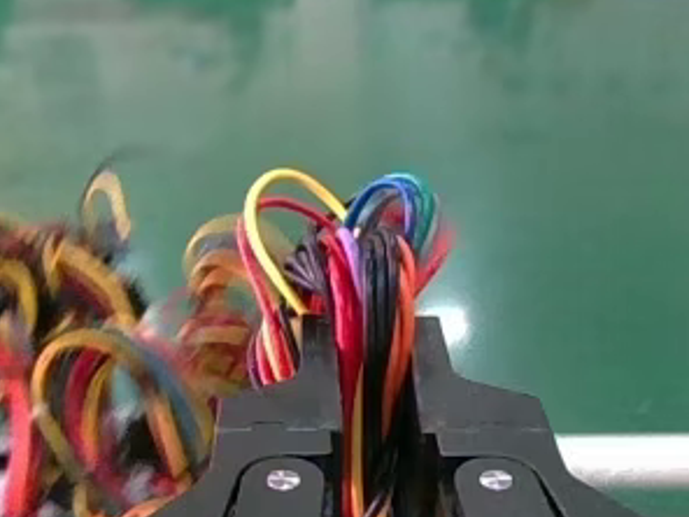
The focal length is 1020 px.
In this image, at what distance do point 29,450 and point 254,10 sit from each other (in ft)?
13.55

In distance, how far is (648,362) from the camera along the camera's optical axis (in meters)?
2.19

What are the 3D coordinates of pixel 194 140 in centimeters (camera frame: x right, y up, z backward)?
(-48.7, 37.5, -330.1)

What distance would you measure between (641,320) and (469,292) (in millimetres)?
406

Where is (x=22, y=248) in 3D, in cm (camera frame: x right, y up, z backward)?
(-14.5, 0.4, -45.2)

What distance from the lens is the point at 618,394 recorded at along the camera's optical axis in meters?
2.11

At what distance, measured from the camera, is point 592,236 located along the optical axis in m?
2.62

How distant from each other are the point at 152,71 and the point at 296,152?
38.79 inches

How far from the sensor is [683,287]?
7.896 feet

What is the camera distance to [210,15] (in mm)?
4361

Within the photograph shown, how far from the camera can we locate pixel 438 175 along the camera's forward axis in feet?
9.75

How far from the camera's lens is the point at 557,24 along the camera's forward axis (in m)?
3.96

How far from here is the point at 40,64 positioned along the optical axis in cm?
401.6

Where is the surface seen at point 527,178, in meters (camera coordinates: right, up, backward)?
(0.515, 0.223, -2.932)

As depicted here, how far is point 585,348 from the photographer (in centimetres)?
224.7
